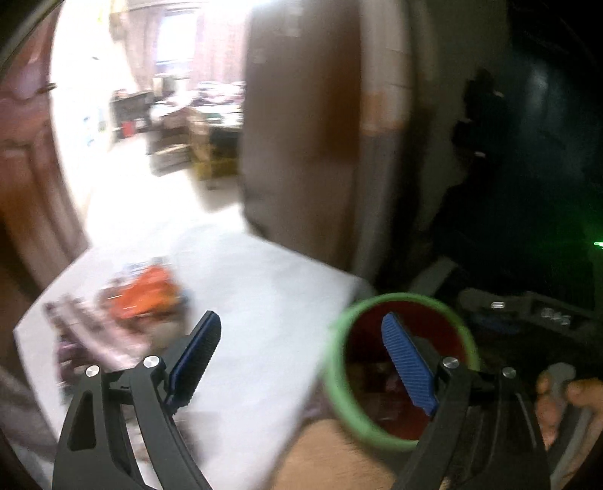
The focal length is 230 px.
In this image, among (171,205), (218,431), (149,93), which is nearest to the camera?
(218,431)

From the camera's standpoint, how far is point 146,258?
383 millimetres

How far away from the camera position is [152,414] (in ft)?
0.15

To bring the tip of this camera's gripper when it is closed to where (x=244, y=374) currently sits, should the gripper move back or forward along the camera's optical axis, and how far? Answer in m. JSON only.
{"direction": "forward", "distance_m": 0.133}

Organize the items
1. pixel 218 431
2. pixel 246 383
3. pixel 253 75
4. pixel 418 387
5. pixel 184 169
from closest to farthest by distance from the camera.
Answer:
pixel 418 387, pixel 218 431, pixel 246 383, pixel 253 75, pixel 184 169

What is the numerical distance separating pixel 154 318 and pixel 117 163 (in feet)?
8.91

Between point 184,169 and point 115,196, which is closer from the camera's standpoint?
point 115,196

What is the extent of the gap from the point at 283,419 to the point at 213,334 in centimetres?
20.3

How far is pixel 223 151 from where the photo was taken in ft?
4.57

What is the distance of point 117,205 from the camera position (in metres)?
1.26

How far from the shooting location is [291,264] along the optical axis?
420 mm

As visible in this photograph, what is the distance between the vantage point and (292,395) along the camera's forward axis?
25.0 cm

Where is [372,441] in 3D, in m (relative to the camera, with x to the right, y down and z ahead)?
(0.082, 0.219, 0.192)

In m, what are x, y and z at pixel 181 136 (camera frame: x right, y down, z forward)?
(-1.100, -1.076, 1.704)

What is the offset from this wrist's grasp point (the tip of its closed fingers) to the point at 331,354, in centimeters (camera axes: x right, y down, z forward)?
(3.7, 9.3, 14.2)

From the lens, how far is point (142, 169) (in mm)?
1704

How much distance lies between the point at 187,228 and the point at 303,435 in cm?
45.0

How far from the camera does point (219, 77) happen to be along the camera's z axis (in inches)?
122.84

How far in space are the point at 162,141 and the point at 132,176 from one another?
1.389 feet

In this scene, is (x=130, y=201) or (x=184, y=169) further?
(x=184, y=169)

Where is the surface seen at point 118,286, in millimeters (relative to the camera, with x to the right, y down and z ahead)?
(-259, 46, 247)

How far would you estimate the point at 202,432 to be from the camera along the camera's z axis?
0.636 feet

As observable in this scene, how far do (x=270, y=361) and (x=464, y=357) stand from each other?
0.31 m

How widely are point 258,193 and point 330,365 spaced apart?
2.970ft

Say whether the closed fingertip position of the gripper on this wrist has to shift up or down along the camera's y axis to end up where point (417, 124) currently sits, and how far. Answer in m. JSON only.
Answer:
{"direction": "up", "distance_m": 0.220}

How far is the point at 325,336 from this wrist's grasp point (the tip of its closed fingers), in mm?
210

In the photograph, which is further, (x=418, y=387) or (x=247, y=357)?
(x=247, y=357)
